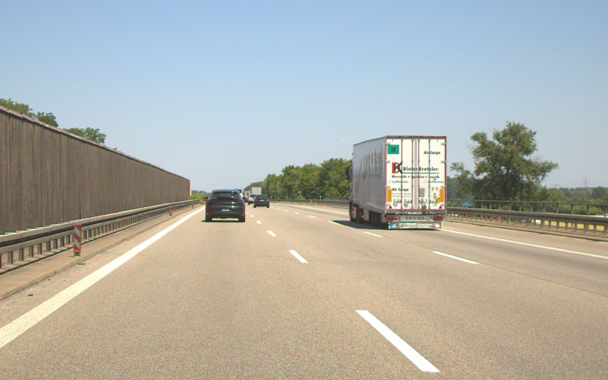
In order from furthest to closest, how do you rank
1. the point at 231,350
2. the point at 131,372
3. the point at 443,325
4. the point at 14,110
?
the point at 14,110 > the point at 443,325 > the point at 231,350 > the point at 131,372

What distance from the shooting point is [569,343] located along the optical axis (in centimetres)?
1370

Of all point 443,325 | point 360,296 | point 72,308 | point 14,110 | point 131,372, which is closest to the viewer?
point 131,372

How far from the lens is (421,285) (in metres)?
21.8

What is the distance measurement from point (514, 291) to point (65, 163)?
71.1ft

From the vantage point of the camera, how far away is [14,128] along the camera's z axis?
101ft

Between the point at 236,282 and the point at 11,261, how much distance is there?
4.22 meters

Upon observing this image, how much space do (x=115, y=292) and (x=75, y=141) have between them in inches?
929

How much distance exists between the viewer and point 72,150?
136 ft

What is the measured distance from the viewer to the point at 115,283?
21557 mm

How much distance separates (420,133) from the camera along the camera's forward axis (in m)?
55.3

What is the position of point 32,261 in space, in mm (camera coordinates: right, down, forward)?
(-5289, 1371, 25936)

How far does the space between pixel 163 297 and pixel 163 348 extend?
6169 mm

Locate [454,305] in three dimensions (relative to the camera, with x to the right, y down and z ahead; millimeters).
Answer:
(2038, 1557, 18144)

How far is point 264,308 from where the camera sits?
691 inches

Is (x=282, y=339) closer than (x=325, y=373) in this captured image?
No

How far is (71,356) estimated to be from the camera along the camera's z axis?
479 inches

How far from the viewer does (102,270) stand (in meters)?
25.1

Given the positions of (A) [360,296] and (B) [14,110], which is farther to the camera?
(B) [14,110]

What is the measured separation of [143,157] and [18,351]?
60255 millimetres

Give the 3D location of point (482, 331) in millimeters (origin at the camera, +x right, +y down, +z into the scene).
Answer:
(1968, 1549, 14770)

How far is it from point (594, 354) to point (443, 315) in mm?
4023

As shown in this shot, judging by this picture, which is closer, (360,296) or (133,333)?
(133,333)
